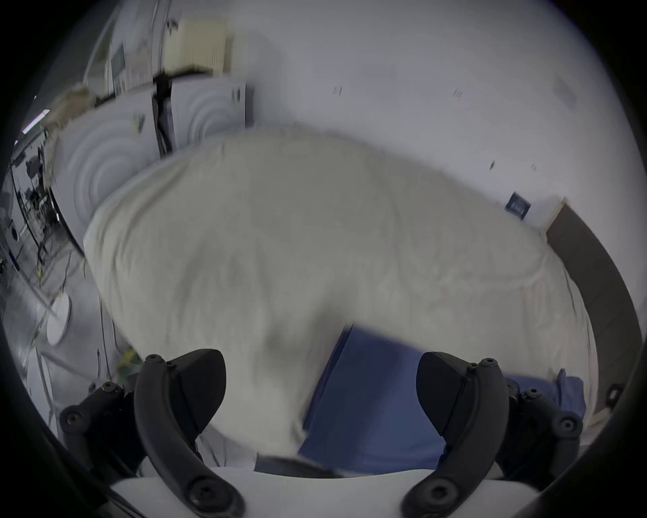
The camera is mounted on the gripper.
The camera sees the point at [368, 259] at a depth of 30 cm.
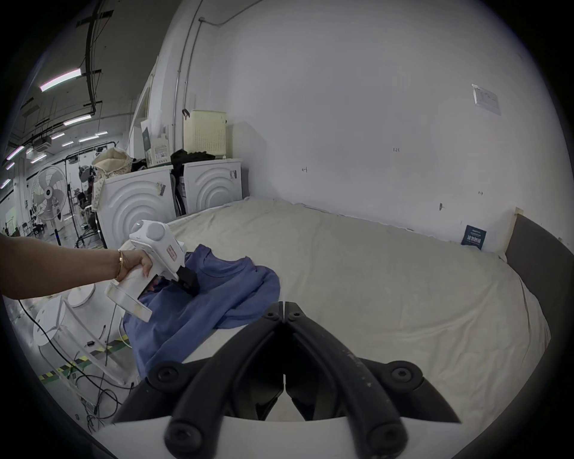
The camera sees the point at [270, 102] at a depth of 119 cm.
